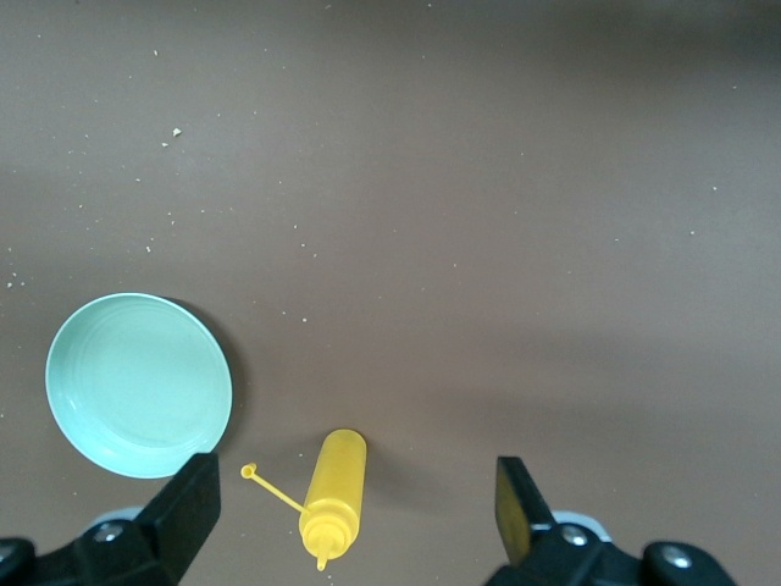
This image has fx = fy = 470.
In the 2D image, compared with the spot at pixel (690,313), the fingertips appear lower.
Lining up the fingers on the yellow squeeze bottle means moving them 4 cm left and 14 cm down.
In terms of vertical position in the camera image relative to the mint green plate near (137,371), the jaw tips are further down.
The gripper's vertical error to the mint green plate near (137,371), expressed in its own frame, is 6 cm down.
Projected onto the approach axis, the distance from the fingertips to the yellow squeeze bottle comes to 18 cm.
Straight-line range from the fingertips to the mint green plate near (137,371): 43 cm.
